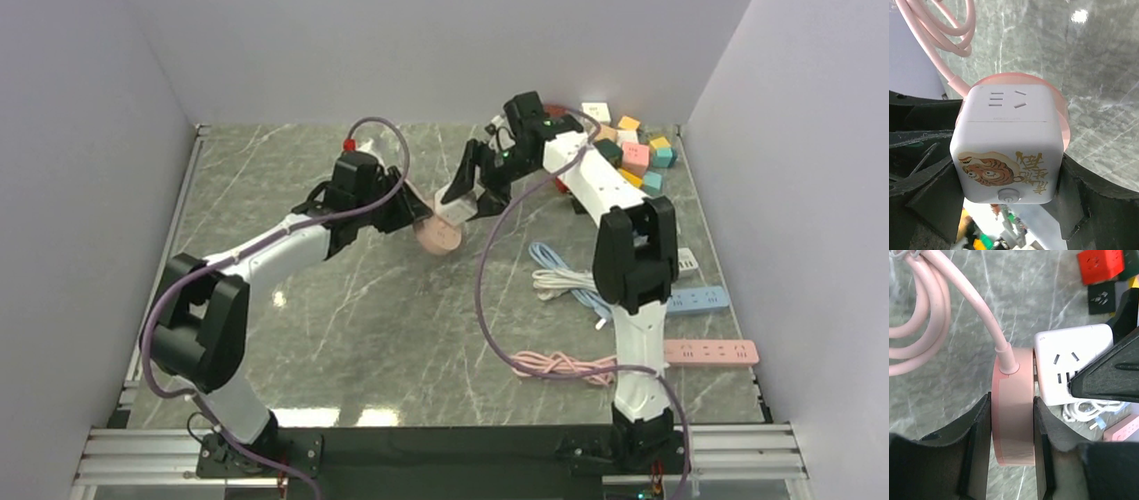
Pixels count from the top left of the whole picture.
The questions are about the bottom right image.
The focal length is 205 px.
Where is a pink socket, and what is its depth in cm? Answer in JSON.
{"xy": [1013, 422], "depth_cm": 13.2}
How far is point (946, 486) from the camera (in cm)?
6.0
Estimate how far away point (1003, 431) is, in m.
0.133
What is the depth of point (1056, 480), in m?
0.062
